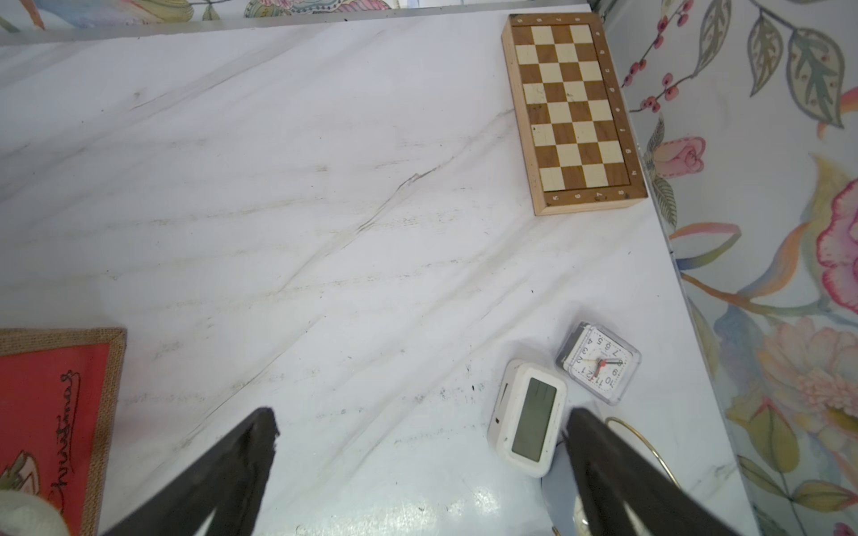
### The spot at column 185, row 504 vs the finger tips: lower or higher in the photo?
The spot at column 185, row 504 is lower in the photo.

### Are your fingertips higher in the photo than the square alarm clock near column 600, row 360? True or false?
False.

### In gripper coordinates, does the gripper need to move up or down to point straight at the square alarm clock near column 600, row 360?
In the gripper frame, the vertical direction toward the square alarm clock near column 600, row 360 is down.

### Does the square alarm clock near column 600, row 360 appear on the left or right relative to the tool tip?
Hmm, right.

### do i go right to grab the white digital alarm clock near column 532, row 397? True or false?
True.

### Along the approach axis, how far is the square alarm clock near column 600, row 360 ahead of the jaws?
Approx. 16.4cm.

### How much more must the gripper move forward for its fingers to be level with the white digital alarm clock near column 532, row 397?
Close to 13.7cm.

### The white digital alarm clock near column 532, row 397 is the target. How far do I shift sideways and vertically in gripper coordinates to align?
It's 10.5cm to the right and 14.9cm down in the gripper's frame.

